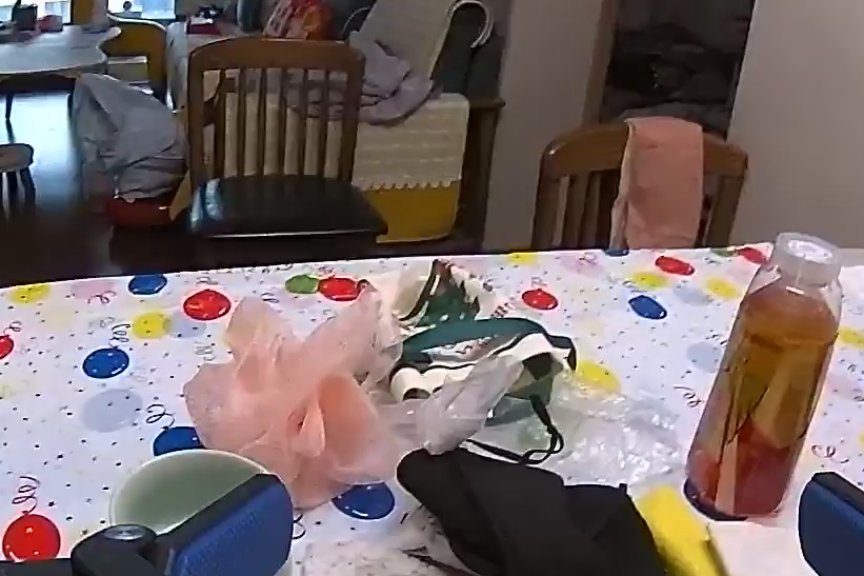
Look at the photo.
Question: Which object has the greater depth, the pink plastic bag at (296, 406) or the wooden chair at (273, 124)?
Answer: The wooden chair.

